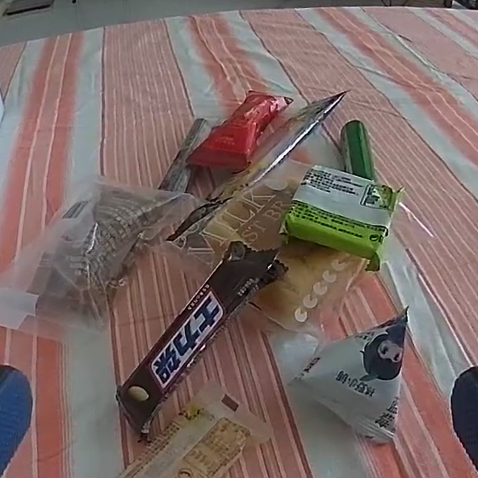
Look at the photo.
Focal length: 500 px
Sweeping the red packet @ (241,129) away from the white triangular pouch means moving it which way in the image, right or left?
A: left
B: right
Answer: A
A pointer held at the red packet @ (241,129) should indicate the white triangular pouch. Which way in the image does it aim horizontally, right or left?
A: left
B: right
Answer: B
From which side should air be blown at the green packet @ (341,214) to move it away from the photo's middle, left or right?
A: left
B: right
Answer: A
